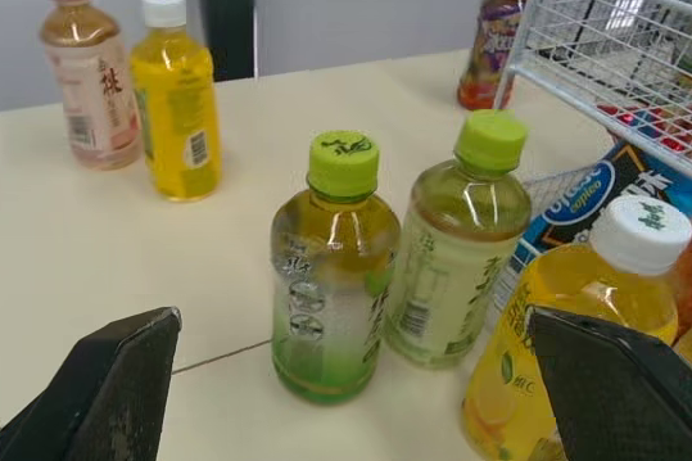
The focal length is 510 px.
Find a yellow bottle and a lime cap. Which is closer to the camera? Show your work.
Yellow bottle: pixel (171, 64), depth ≈ 35.3 cm
Lime cap: pixel (493, 138), depth ≈ 22.5 cm
Depths: 22.5 < 35.3
Answer: lime cap
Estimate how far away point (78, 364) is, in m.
0.07
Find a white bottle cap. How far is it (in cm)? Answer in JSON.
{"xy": [641, 234], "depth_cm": 17.7}
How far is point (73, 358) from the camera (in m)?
0.07
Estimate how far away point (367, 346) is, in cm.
27.0
